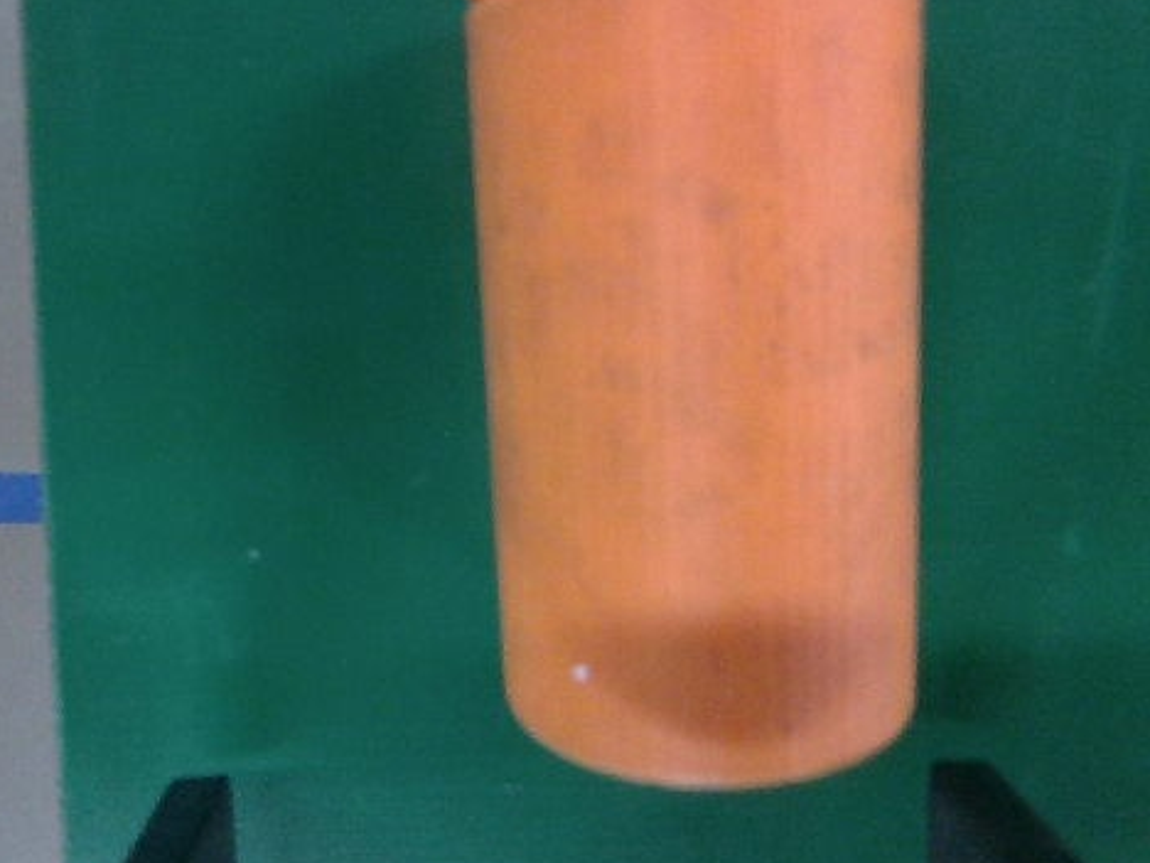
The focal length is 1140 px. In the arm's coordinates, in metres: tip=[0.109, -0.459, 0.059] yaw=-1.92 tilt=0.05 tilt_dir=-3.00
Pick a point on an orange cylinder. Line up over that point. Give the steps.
Orange cylinder: pixel (694, 77)
Where the gripper would land: (573, 795)
Gap right in the picture ≈ 0.009 m
Gap up in the picture ≈ 0.094 m
Picture right, in the arm's axes = (cos(yaw), sin(yaw)) = (cos(-1.92), sin(-1.92)) = (-0.342, -0.940)
Picture up, in the arm's axes = (-sin(yaw), cos(yaw)) = (0.940, -0.342)
Move = gap right × picture right + gap up × picture up = 0.009 × (-0.342, -0.940) + 0.094 × (0.940, -0.342) = (0.085, -0.041) m
Goal = tip + move = (0.109, -0.459) + (0.085, -0.041) = (0.194, -0.500) m
Distance to move = √(0.085² + (-0.041)²) = 0.094 m
Lined up before the move (within 0.02 m)? 0.094 ≥ 0.02, so no
